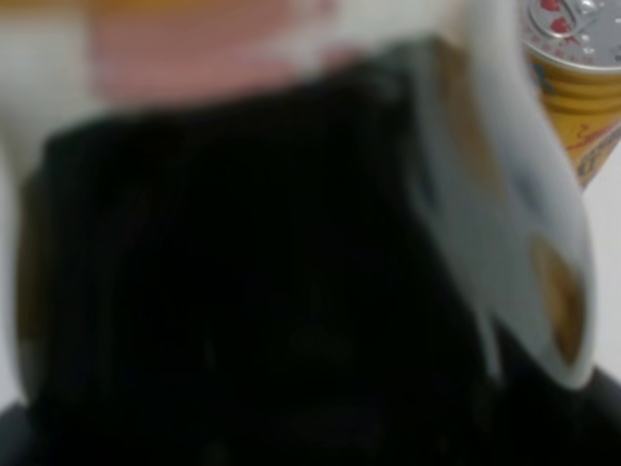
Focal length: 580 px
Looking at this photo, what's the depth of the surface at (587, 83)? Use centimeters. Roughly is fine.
18cm
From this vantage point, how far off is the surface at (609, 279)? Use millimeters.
241mm
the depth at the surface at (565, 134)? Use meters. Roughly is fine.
0.20m
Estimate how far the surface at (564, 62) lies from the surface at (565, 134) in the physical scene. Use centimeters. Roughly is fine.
3cm
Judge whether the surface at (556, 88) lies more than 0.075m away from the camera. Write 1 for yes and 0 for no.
1
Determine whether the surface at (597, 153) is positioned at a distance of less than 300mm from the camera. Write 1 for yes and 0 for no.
1
